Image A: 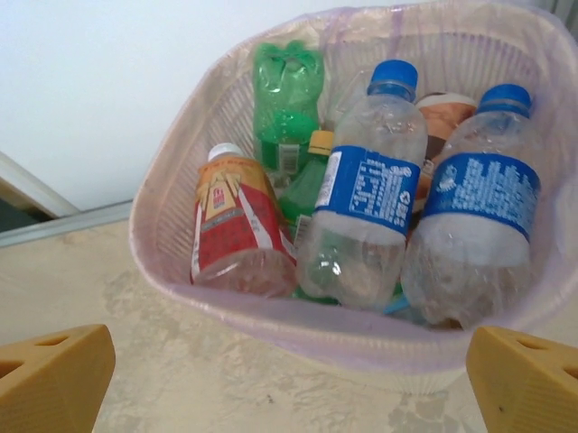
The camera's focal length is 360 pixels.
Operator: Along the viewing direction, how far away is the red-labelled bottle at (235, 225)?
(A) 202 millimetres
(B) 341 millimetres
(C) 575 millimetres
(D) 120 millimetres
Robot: (A) 202 millimetres
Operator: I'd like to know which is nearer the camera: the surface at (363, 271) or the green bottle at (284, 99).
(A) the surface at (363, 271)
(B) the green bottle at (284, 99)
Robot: (A) the surface at (363, 271)
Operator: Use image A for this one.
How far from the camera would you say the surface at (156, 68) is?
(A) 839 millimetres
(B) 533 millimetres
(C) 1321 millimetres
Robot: (B) 533 millimetres
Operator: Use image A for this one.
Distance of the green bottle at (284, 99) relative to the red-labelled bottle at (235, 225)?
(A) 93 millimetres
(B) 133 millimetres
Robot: (B) 133 millimetres
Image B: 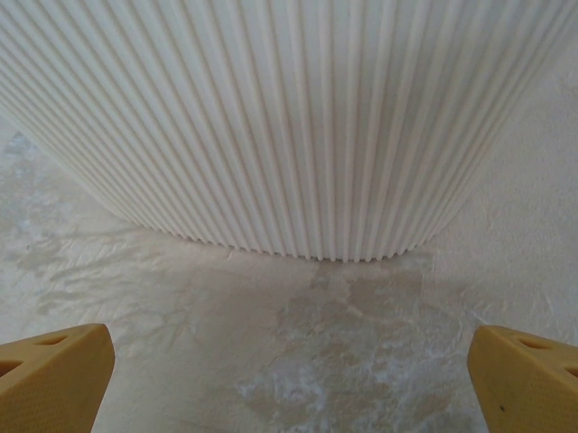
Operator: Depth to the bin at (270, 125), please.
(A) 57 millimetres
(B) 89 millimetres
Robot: (B) 89 millimetres
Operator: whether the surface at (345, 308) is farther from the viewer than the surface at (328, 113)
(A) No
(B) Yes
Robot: (B) Yes
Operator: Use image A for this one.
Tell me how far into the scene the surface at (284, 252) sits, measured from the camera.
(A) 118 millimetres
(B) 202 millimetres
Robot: (B) 202 millimetres
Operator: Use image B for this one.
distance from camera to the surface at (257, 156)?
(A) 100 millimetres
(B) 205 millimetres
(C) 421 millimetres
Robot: (A) 100 millimetres
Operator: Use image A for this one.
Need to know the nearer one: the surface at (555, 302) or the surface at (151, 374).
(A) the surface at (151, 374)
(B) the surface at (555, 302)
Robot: (B) the surface at (555, 302)
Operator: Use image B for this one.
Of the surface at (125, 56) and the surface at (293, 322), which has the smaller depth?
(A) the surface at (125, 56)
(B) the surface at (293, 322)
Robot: (A) the surface at (125, 56)
